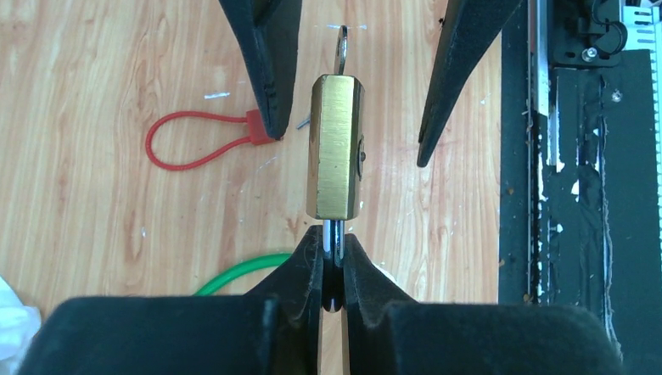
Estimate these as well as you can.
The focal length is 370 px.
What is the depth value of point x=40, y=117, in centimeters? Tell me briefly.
Seen from the camera, point x=40, y=117 lies at a depth of 38.3 cm.
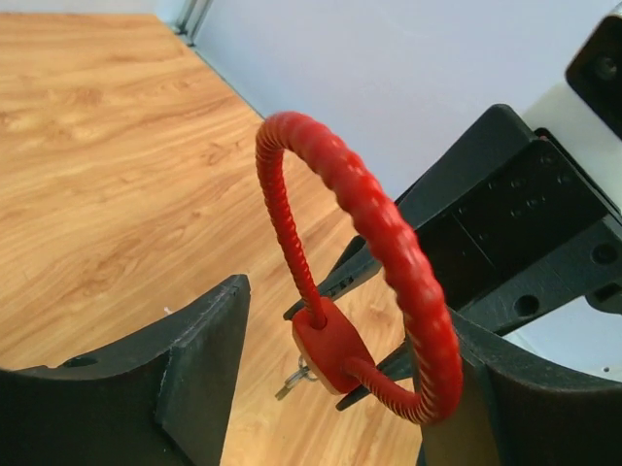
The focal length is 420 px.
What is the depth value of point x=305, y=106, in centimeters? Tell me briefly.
Seen from the camera, point x=305, y=106 lies at a depth of 76.1 cm.
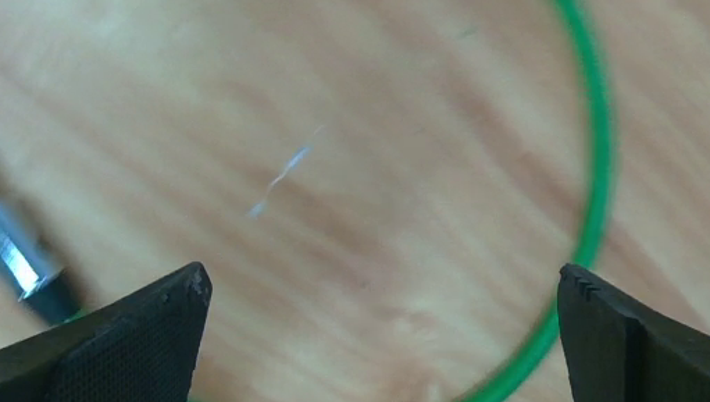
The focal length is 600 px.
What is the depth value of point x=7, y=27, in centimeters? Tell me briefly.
Seen from the camera, point x=7, y=27 lies at a depth of 26.8 cm.
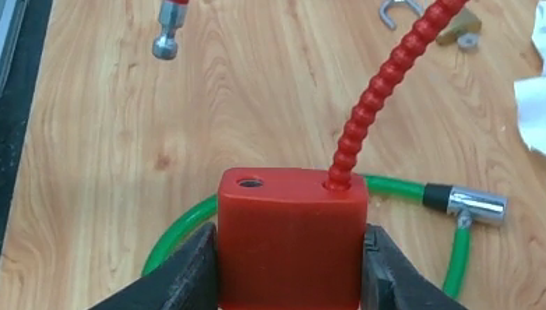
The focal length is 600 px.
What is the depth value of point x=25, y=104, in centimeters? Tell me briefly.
Seen from the camera, point x=25, y=104 lies at a depth of 57.2 cm.
